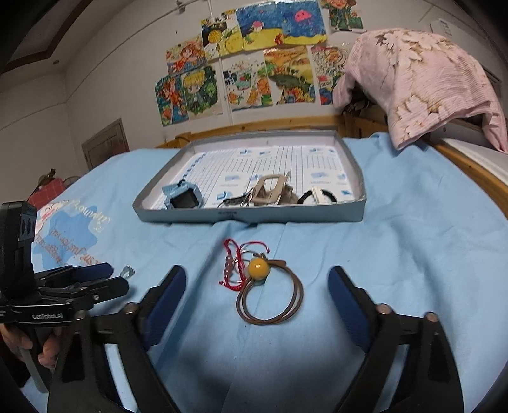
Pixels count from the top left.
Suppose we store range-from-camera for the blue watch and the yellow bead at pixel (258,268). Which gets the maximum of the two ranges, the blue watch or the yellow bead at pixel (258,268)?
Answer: the blue watch
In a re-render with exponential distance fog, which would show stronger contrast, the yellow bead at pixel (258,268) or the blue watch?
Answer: the yellow bead
